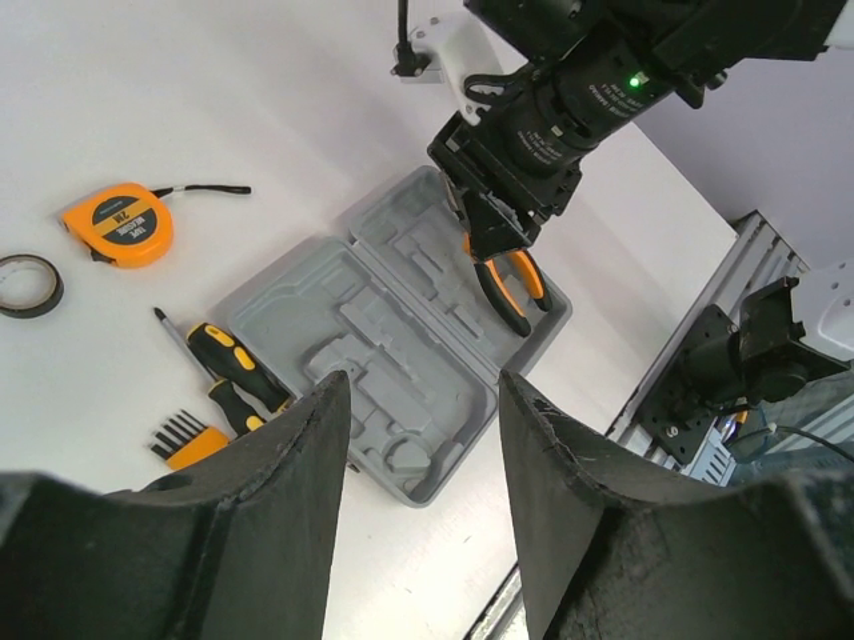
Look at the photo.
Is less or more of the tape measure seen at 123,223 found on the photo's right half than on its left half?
less

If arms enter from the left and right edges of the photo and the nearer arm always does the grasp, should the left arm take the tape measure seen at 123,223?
yes

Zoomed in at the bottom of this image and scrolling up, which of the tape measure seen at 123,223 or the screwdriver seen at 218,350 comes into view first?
the screwdriver

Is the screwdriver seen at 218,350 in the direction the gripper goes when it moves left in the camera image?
yes

